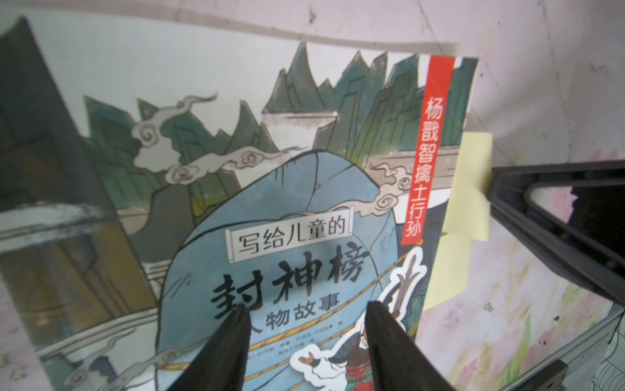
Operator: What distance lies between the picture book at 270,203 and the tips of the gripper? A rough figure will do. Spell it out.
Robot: Five centimetres.
